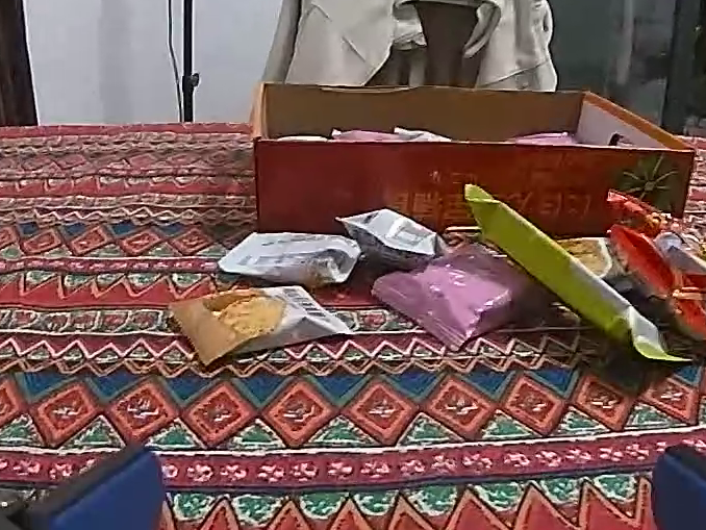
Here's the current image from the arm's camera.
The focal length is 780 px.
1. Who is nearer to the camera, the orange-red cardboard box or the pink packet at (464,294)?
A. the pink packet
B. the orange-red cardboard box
A
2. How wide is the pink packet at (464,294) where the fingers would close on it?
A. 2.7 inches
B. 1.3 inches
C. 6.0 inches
A
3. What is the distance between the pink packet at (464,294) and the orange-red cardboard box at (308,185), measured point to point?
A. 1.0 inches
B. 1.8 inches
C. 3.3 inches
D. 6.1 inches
D
